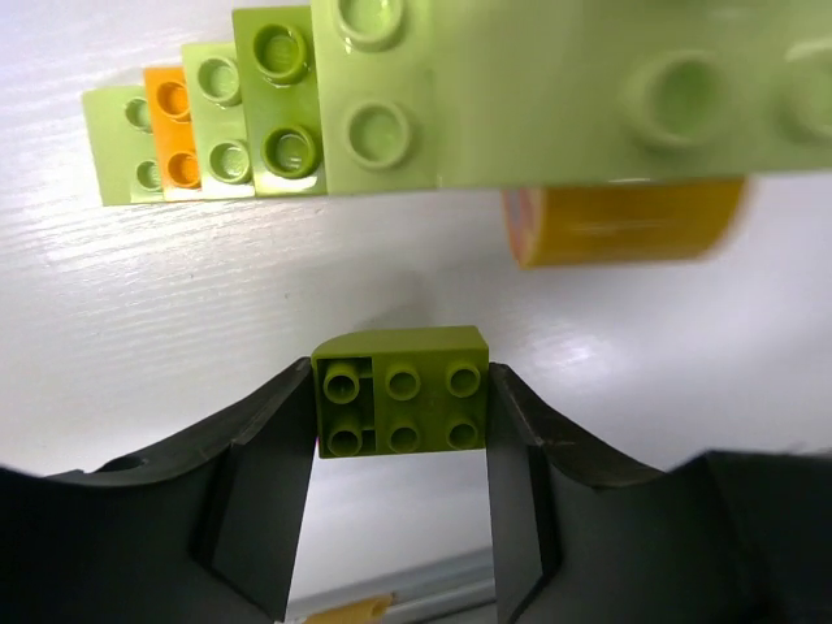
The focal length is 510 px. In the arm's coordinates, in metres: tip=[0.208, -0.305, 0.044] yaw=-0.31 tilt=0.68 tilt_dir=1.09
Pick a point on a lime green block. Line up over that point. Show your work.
Lime green block: at (399, 390)
Going straight down, the gripper lands at: (395, 373)
Error right in the image: about -0.001 m
Error up in the image: about 0.003 m
Image right, in the arm's axes = (cos(yaw), sin(yaw)) = (cos(-0.31), sin(-0.31)) = (0.952, -0.305)
Image up, in the arm's axes = (-sin(yaw), cos(yaw)) = (0.305, 0.952)
Move = error right * image right + error up * image up = -0.001 * (0.952, -0.305) + 0.003 * (0.305, 0.952) = (0.000, 0.003) m
New position = tip + move = (0.208, -0.305) + (0.000, 0.003) = (0.208, -0.302) m
Length of the move = sqrt(0.000^2 + 0.003^2) = 0.003 m
Already lined up (within 0.02 m)? 0.003 < 0.02, so yes
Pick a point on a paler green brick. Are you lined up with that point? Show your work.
Paler green brick: at (212, 74)
Going straight down, the gripper lands at: (395, 373)
Error right in the image: about -0.041 m
Error up in the image: about 0.074 m
Image right, in the arm's axes = (cos(yaw), sin(yaw)) = (cos(-0.31), sin(-0.31)) = (0.952, -0.305)
Image up, in the arm's axes = (-sin(yaw), cos(yaw)) = (0.305, 0.952)
Move = error right * image right + error up * image up = -0.041 * (0.952, -0.305) + 0.074 * (0.305, 0.952) = (-0.016, 0.083) m
New position = tip + move = (0.208, -0.305) + (-0.016, 0.083) = (0.192, -0.222) m
Length of the move = sqrt((-0.016)^2 + 0.083^2) = 0.085 m
Lined up (within 0.02 m)? 0.085 >= 0.02, so no
